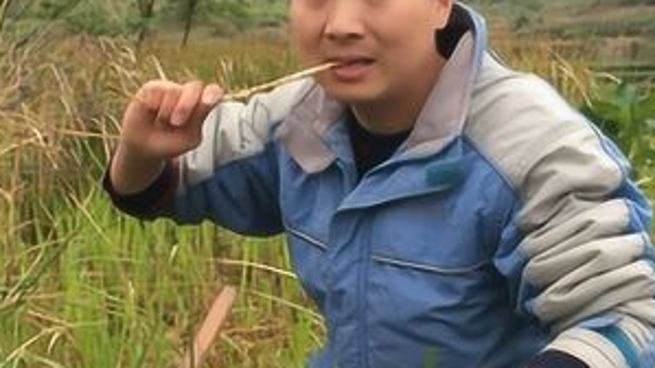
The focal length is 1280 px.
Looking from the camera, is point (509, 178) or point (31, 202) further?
point (31, 202)

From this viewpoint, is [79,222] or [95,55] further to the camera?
[95,55]

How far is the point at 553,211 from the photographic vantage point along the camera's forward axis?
117 cm

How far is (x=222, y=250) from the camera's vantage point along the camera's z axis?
268 cm

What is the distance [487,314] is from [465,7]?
33 centimetres

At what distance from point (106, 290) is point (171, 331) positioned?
177 millimetres

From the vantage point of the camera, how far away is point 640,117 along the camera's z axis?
2.79 metres

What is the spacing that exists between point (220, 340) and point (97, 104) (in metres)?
1.65

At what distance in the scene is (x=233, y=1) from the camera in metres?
25.4

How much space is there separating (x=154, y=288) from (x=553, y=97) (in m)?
1.19

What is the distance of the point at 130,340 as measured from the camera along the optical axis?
1907 mm

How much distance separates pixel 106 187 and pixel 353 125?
31cm

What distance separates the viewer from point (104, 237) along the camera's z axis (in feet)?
7.84

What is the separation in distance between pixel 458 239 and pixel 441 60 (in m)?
0.20

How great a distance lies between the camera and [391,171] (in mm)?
1295

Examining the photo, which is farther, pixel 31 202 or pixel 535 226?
pixel 31 202

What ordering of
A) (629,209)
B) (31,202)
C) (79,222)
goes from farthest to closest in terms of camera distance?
1. (31,202)
2. (79,222)
3. (629,209)

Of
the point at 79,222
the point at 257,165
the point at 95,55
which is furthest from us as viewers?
the point at 95,55

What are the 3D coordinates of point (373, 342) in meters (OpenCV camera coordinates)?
(0.05, 0.16, 1.32)

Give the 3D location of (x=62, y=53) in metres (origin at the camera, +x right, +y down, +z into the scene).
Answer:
(-0.77, -0.38, 3.75)

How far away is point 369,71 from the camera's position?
127 centimetres

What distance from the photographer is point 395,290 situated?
129 centimetres

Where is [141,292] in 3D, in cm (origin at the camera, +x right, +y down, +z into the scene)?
(-32, 19, 221)
